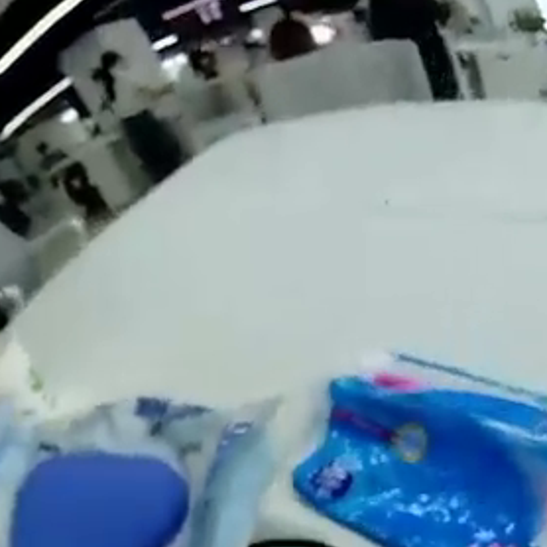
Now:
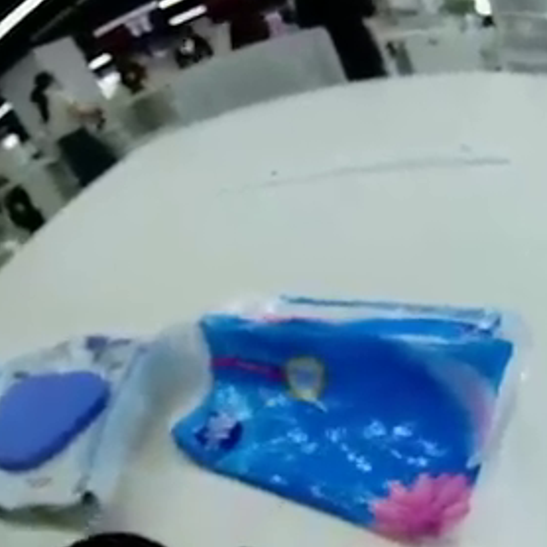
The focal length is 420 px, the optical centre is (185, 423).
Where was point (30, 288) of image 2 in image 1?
[111, 284]
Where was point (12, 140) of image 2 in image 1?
[71, 115]
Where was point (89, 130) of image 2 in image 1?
[153, 113]
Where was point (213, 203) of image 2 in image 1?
[305, 227]
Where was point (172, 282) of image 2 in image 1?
[271, 310]
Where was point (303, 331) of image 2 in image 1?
[417, 404]
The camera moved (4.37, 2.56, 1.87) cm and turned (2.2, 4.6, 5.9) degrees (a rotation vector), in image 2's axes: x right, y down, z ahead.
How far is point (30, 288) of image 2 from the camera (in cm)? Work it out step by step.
In image 1: (111, 284)
Lens distortion: too large to triangulate
Depth ≈ 47.6 cm
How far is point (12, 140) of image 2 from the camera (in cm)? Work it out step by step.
In image 1: (71, 115)
Lens distortion: too large to triangulate
Depth ≈ 312.8 cm
